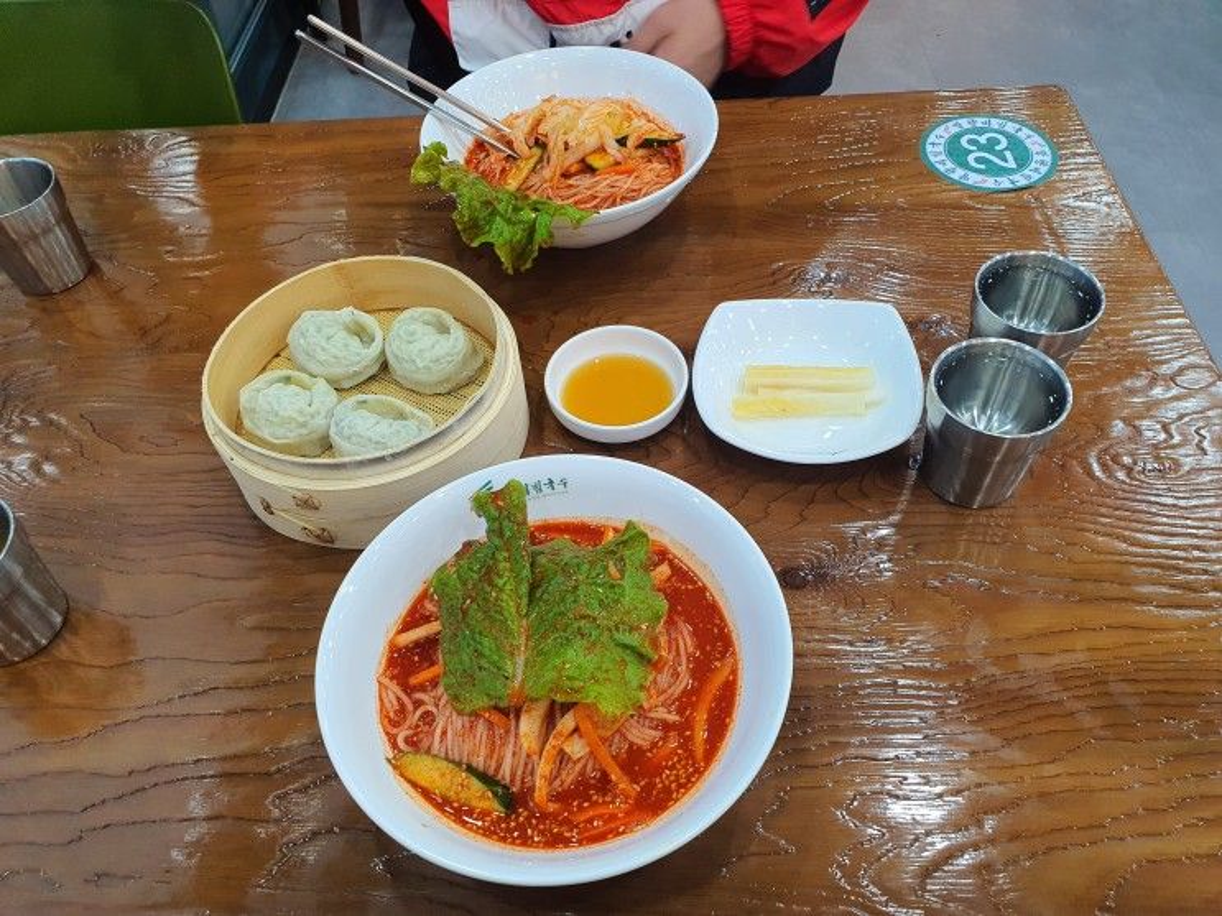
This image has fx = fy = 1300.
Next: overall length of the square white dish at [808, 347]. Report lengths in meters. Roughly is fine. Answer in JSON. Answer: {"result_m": 0.13}
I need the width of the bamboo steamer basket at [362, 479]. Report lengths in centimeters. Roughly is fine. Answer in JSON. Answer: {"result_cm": 16}
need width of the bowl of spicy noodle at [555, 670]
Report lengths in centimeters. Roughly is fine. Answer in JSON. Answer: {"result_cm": 21}
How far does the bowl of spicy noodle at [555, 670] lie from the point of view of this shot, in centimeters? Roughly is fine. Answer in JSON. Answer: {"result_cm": 57}
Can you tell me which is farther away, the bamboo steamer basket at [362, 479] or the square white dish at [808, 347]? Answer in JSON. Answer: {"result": "square white dish"}
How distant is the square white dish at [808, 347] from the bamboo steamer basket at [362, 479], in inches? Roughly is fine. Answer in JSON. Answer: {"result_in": 11}
